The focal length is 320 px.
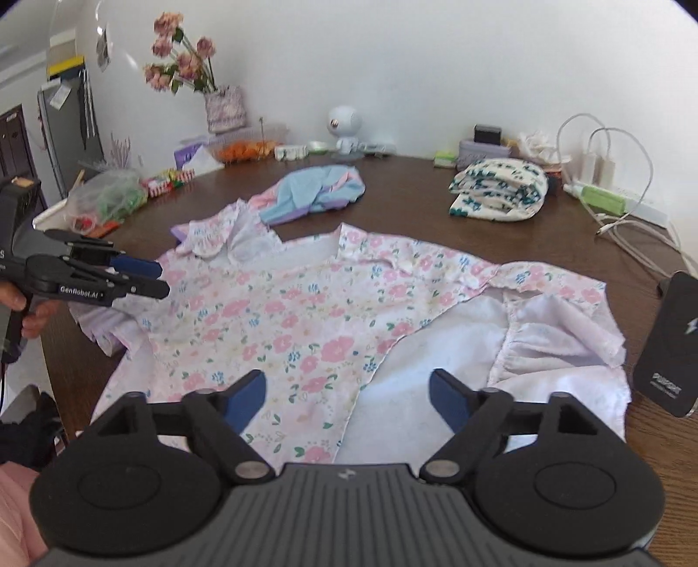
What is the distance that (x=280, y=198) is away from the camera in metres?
0.477

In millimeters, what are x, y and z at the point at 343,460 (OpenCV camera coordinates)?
(-3, 94, 169)

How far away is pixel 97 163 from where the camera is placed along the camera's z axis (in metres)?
2.107

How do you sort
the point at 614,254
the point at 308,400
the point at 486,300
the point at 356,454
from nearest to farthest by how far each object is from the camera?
the point at 356,454, the point at 308,400, the point at 486,300, the point at 614,254

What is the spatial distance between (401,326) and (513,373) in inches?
3.72

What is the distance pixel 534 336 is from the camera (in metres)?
0.215

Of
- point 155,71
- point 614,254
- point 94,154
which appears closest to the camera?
point 614,254

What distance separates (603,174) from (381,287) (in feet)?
1.661

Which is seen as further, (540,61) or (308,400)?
(540,61)

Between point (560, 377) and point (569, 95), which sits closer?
point (560, 377)

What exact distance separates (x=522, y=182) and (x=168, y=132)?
172.5cm

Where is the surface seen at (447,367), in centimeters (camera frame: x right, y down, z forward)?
(6.8, 5.0, 21.4)

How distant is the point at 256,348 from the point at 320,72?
80.2cm

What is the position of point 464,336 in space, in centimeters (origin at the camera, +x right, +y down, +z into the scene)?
(8.5, 3.0, 22.7)

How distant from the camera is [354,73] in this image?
68.1 centimetres

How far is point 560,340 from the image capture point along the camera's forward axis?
0.203 meters

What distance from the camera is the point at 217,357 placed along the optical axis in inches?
9.66

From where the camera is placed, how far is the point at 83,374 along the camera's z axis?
23.6 centimetres

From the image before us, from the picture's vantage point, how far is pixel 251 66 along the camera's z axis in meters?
0.834

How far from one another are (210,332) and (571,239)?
1.447 ft

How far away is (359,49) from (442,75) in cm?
22.7

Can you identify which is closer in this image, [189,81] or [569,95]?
[569,95]

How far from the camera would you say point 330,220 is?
442 mm
